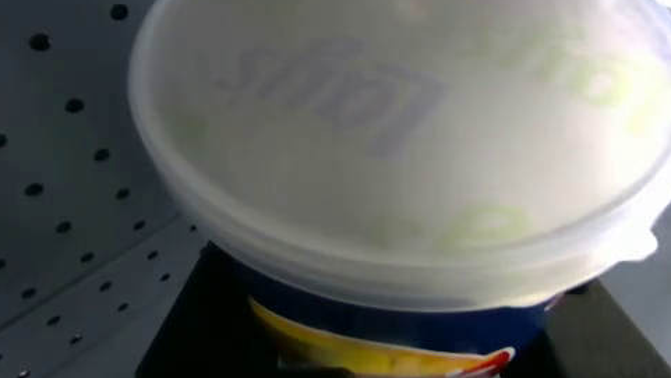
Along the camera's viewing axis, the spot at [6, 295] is 8.0 inches out.
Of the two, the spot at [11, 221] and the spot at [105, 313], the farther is the spot at [105, 313].
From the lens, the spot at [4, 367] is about 8.8 inches away.
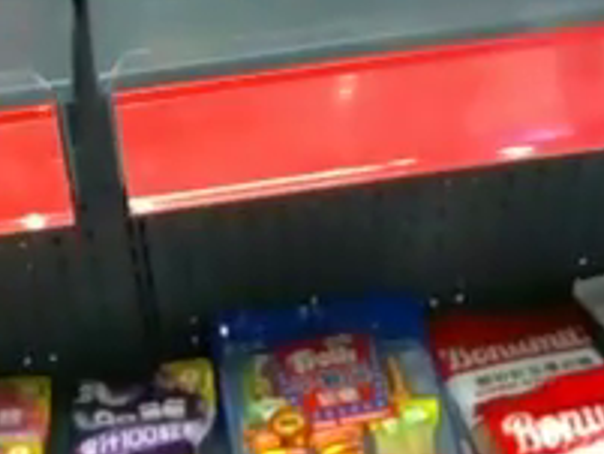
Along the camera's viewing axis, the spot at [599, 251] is 32.7 inches out.
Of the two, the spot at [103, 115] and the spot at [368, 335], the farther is the spot at [368, 335].
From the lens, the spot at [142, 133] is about 12.8 inches away.
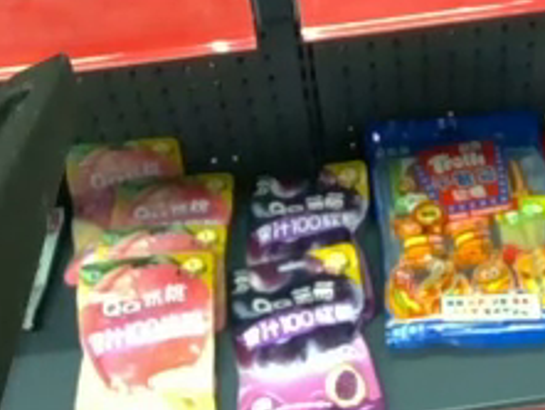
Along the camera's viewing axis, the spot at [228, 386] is 25.2 inches out.
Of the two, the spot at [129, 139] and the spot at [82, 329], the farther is the spot at [129, 139].
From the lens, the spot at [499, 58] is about 28.9 inches away.
